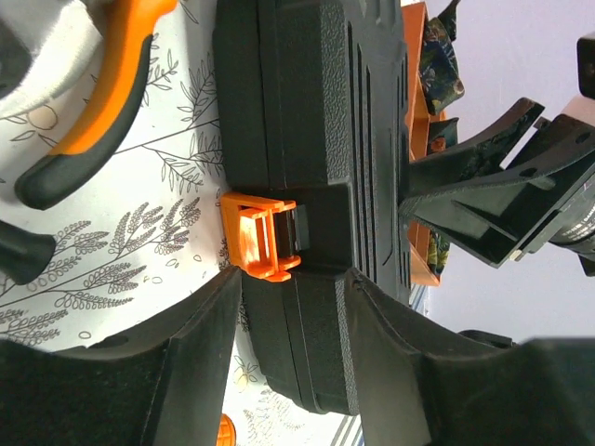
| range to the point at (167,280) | 16 cm |
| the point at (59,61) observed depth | 10 cm |
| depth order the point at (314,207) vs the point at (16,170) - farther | the point at (314,207) |
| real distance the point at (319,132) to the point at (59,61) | 9 cm |
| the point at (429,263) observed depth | 49 cm |
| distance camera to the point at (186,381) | 8 cm |
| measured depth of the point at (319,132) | 15 cm |
